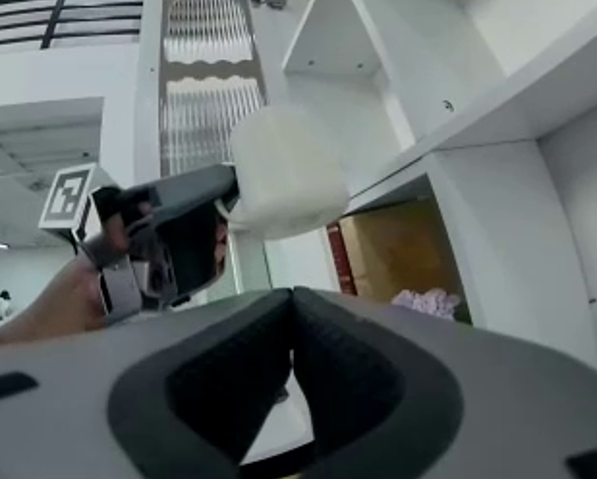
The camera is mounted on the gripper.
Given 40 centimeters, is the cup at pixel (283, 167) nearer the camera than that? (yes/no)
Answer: Yes.
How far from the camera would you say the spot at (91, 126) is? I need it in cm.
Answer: 206.6 centimeters.
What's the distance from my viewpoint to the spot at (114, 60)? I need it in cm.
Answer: 147.4 centimeters.
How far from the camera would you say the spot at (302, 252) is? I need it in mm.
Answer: 1346 millimeters.
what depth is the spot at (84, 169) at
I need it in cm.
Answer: 23.6 centimeters.
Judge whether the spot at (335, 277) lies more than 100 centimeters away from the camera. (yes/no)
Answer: No.
